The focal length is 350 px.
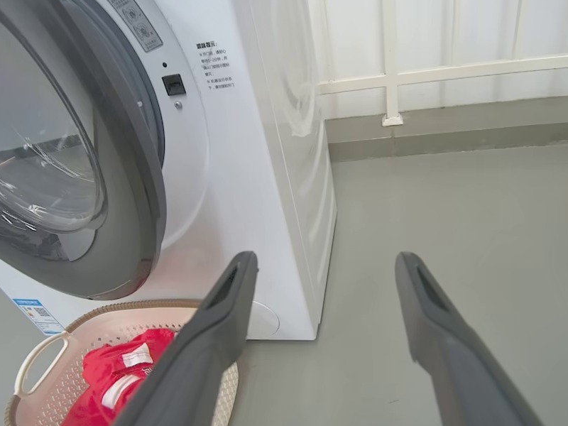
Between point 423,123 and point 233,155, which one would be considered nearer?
point 233,155

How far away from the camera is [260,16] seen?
417mm

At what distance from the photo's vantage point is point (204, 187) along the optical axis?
18.49 inches

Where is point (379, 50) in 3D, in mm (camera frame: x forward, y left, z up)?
(1215, -330, 564)

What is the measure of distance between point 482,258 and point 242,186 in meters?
0.56

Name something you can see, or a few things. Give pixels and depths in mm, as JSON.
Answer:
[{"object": "white railing", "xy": [499, 63], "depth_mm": 1107}]

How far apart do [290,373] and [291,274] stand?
0.19 meters

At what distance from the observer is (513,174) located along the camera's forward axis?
962mm

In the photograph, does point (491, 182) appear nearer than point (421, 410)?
No

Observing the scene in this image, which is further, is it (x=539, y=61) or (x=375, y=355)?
(x=539, y=61)

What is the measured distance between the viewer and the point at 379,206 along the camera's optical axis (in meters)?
0.96

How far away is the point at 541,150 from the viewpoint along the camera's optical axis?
104.2 cm

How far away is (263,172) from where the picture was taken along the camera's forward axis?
0.43m

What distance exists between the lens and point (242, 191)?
0.46 m

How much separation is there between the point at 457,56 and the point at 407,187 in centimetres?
52.1

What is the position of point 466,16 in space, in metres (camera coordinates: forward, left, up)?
(1.096, -0.583, 0.633)

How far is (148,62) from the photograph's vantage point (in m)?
0.41

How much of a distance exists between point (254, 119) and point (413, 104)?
3.666 feet
